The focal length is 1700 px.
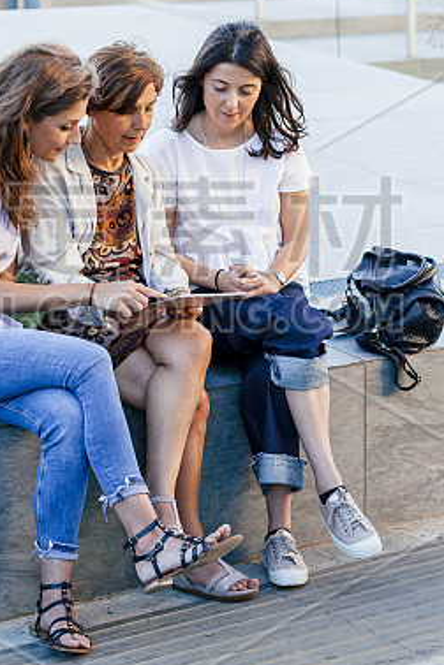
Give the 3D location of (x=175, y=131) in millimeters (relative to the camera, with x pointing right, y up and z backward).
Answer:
(-128, 556, -4679)

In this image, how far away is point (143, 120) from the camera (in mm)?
4284

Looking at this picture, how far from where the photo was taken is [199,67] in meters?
4.58

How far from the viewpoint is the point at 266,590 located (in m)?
4.32

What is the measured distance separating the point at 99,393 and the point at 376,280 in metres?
1.10

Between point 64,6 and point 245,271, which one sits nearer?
point 245,271

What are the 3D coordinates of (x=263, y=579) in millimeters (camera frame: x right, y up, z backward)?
(104, -630, -4390)

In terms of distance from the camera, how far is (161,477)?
4.10 metres

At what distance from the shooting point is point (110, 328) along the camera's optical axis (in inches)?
165

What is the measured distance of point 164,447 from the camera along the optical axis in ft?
13.5

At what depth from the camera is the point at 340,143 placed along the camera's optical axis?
26.7ft

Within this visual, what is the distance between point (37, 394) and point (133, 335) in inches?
14.9

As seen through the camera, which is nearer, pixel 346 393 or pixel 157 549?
pixel 157 549

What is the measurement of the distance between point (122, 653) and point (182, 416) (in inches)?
23.2

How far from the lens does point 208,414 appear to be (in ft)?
14.2

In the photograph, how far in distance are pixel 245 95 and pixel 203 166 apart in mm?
240

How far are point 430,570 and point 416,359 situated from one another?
583mm

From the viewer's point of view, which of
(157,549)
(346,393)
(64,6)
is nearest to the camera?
(157,549)

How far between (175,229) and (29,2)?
8.09 meters

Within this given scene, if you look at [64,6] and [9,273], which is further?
[64,6]

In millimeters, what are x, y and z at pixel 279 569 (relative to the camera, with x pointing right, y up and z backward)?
(142, -592, -4308)

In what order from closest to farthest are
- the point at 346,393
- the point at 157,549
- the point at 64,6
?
the point at 157,549
the point at 346,393
the point at 64,6

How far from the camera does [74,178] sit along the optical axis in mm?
4262
